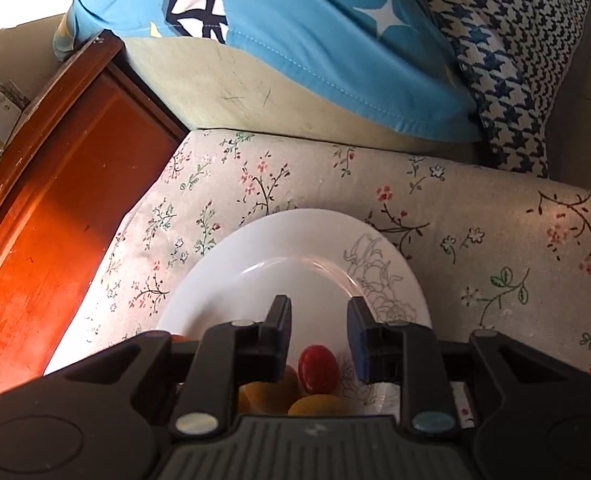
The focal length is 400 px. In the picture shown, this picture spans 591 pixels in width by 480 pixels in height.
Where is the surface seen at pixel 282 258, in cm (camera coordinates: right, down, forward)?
(-0.8, 1.2, 25.4)

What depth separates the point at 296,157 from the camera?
0.965 ft

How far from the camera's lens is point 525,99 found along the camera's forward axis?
0.256m

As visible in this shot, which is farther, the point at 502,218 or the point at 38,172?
the point at 38,172

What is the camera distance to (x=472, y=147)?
25.9 cm

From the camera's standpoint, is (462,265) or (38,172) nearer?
(462,265)

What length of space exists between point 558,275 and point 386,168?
0.400 feet

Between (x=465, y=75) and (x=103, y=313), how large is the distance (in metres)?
0.382

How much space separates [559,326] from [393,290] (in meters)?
0.083

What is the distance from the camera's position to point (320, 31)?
0.183m

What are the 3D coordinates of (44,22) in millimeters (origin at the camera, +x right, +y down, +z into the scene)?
(-485, -398, 570)

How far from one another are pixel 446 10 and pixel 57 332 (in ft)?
1.626

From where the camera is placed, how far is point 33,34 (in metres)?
0.567

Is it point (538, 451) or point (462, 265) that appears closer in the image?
point (538, 451)

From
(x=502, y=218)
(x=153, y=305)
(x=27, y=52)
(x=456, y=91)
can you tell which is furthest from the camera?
(x=27, y=52)

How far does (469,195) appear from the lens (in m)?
0.201

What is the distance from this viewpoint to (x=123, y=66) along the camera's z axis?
0.385 m

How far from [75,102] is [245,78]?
0.205 meters

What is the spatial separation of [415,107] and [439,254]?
0.086 m

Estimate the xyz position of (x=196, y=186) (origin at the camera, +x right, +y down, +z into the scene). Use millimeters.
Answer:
(-94, -50, 370)

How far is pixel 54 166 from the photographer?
1.175 ft

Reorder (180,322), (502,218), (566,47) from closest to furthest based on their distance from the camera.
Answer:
1. (502,218)
2. (180,322)
3. (566,47)

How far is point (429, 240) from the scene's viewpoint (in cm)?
20.6
